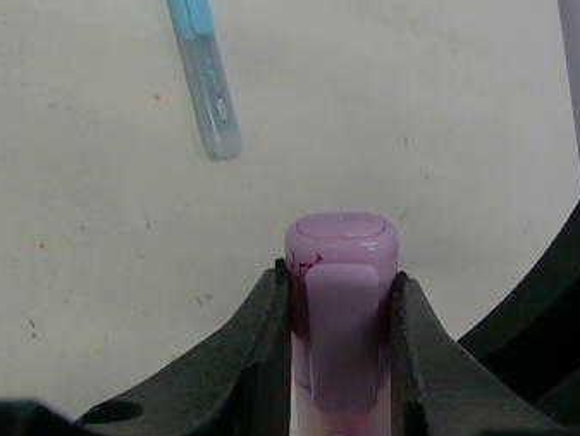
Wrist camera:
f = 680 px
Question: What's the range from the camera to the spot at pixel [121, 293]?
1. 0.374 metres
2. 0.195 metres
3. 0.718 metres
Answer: 1

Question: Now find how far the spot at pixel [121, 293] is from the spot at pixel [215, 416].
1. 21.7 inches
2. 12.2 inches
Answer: 2

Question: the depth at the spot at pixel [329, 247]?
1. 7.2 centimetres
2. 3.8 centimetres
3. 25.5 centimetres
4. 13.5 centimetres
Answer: 4

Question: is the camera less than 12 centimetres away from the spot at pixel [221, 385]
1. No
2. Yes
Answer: 2

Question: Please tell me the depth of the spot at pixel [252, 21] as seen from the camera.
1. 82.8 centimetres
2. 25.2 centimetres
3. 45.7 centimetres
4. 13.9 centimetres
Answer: 3

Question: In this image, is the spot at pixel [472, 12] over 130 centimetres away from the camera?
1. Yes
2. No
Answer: 2

